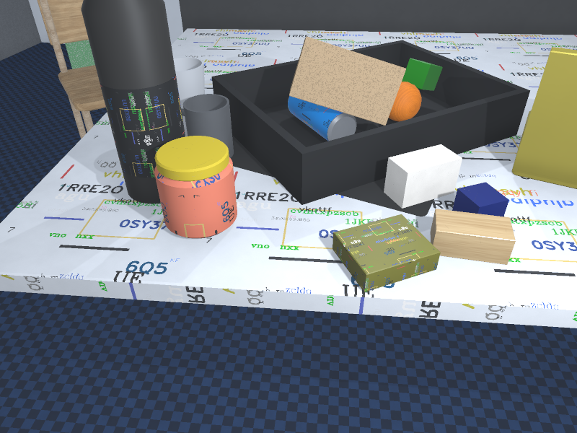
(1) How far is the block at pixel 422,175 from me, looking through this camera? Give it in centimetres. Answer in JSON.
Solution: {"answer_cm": 58.5}
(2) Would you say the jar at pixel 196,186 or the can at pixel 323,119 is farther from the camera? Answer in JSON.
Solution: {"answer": "can"}
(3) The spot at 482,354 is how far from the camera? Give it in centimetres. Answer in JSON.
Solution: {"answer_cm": 137.2}
